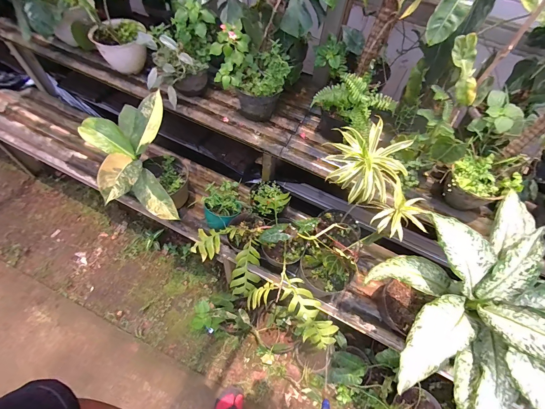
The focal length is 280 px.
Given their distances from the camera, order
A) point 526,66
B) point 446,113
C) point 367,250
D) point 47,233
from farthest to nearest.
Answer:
point 47,233, point 367,250, point 526,66, point 446,113

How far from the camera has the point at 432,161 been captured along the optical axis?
0.87m

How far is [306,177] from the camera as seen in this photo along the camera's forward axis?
4.342 feet

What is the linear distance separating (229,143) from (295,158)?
1.469 feet

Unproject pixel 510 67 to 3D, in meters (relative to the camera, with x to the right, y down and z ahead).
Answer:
(0.766, -0.441, 0.893)

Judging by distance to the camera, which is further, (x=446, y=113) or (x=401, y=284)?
(x=401, y=284)

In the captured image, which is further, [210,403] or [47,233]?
[47,233]

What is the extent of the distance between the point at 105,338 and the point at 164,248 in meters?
0.49

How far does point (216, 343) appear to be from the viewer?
134.2 cm

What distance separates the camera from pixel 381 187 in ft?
2.55

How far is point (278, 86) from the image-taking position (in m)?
1.00

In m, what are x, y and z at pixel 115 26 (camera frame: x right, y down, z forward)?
(-0.659, -0.748, 1.169)

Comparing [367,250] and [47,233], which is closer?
[367,250]

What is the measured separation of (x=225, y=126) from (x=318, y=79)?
52.2 centimetres

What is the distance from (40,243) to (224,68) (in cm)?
147.3

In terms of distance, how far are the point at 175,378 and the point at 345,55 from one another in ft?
5.01

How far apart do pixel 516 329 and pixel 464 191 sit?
0.44m

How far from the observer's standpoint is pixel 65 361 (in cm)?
128.1

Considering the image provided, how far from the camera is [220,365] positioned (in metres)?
1.31

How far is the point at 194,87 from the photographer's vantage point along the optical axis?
46.31 inches

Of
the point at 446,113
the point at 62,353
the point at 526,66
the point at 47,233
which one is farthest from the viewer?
the point at 47,233

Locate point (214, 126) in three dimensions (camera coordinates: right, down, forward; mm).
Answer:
(-240, -322, 1143)

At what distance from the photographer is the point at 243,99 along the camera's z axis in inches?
41.94
